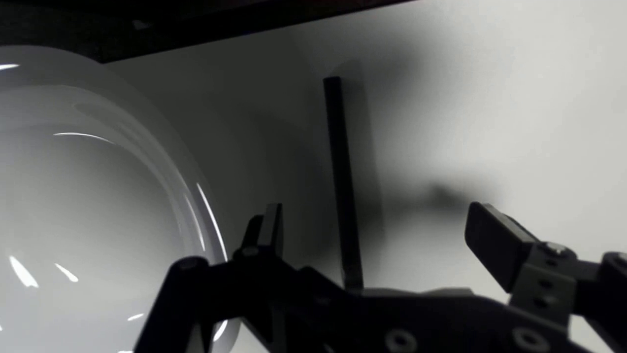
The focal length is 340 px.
Is it the case that the point at [366, 93] is closer to the camera than the plate located at [91, 205]?
Yes.
Camera-wise, the table located at [554, 122] or the point at [530, 240], which is closer?
The point at [530, 240].
Work out which of the point at [432, 121] and the point at [82, 215] is closer to the camera.
The point at [432, 121].
Estimate, in the real 3D scene, the distance from the table located at [554, 122] to the plate located at [91, 205].
28.1 centimeters.
Along the viewing direction, how far away is the point at [442, 114]?
18.2 centimeters.
depth of the point at [174, 120]
19.8 centimeters.
depth of the fork located at [342, 177]
19.9 centimeters.
Depth to the point at [516, 304], please.
8.6 centimeters.
